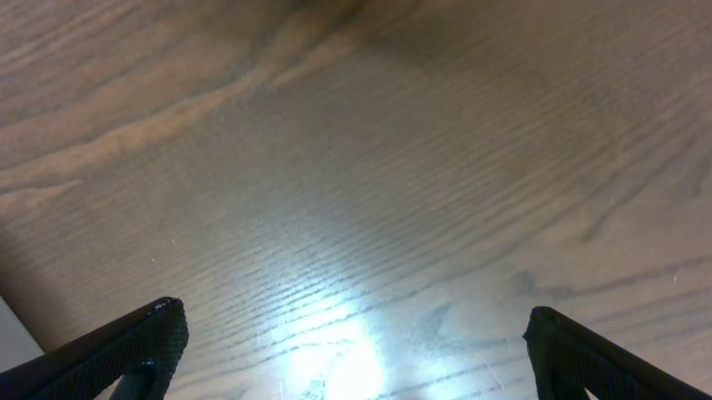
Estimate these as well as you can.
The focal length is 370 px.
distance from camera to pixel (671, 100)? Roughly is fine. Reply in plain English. In camera coordinates, pixel (671, 100) has a depth of 0.23 meters.
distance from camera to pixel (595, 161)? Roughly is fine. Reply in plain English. In camera coordinates, pixel (595, 161) has a depth of 0.24 meters.
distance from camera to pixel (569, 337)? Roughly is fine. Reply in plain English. In camera coordinates, pixel (569, 337) has a depth of 0.08 meters.
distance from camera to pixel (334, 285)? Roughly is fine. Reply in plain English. In camera coordinates, pixel (334, 285) has a depth of 0.25 meters.
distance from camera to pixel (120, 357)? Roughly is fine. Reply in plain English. In camera coordinates, pixel (120, 357) has a depth of 0.07 meters.
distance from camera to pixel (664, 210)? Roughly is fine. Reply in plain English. In camera coordinates, pixel (664, 210) has a depth of 0.24 meters.
